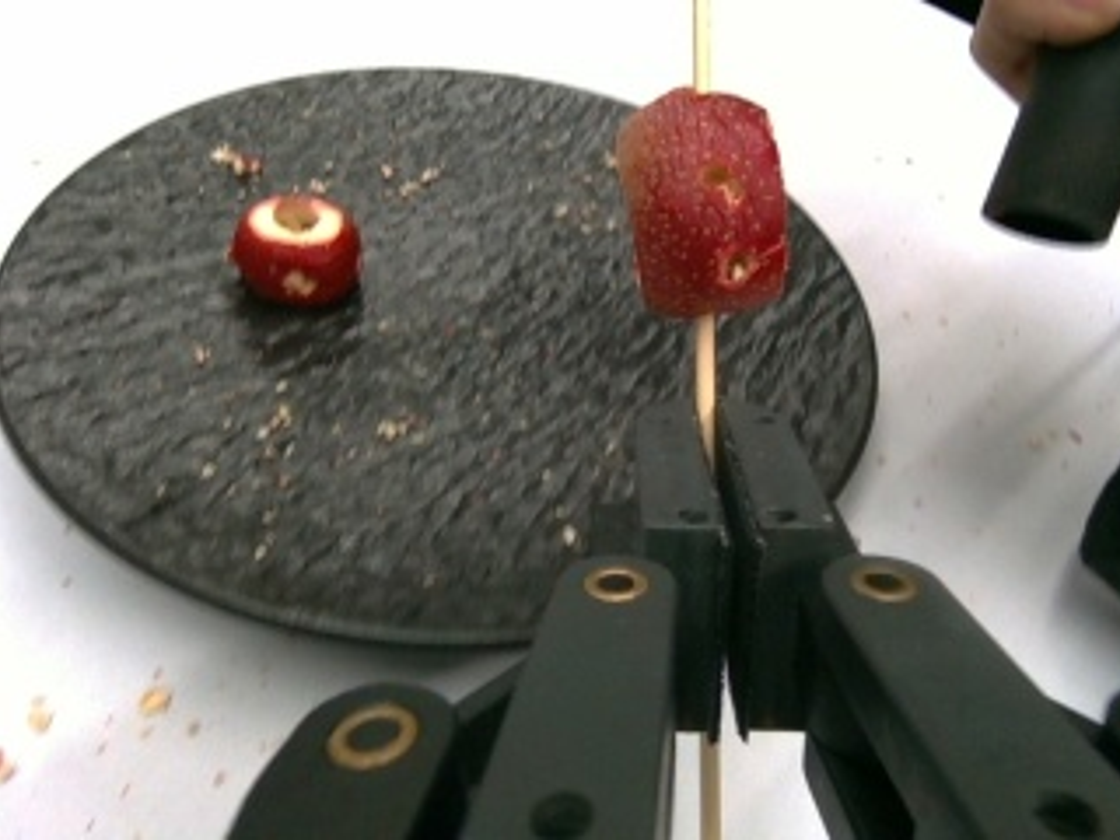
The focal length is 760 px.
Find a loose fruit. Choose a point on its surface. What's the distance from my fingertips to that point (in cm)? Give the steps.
Where the fingertips would meet: at (696, 464), depth ≈ 11.2 cm
Loose fruit: at (295, 250), depth ≈ 18.0 cm
Ahead = object depth − fingertip depth = 18.0 − 11.2 = 6.8 cm
Right of the fingertips ≈ -8.9 cm
Down from the fingertips ≈ -4.7 cm
Total distance = √(ahead² + right² + down²) = √(6.8² + (-8.9)² + (-4.7)²) = 12.1 cm
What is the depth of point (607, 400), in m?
0.188
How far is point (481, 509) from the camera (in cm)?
15.8
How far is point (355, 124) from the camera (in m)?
0.238
